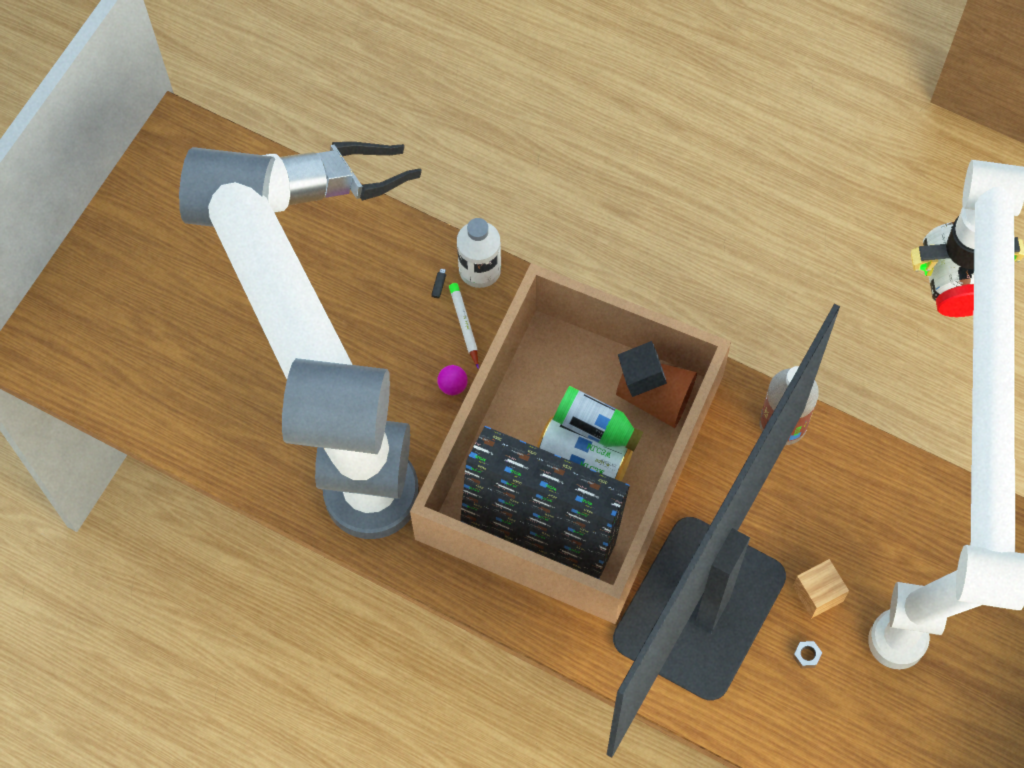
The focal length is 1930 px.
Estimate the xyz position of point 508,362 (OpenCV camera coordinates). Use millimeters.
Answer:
(-5, -31, 2751)

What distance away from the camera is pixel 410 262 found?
2836 mm

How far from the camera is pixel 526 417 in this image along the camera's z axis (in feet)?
8.978

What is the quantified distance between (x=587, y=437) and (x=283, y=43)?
1505 mm

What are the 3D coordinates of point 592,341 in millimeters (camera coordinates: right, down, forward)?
(116, -61, 2781)

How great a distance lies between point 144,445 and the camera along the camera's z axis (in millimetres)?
2729

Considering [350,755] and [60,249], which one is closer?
[60,249]

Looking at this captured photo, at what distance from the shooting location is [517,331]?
2.725 metres

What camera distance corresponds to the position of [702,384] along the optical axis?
8.618 ft

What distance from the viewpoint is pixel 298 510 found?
2.689 metres

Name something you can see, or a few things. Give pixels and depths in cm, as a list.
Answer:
- monitor (712, 574): 239.0 cm
- box (542, 502): 253.1 cm

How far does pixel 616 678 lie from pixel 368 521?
0.399 metres

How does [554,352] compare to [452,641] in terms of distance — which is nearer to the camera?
[554,352]

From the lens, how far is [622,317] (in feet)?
8.849

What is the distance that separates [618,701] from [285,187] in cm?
85.0

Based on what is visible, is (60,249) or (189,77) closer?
(60,249)

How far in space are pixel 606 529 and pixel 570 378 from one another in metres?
0.315

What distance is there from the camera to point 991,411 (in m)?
2.093
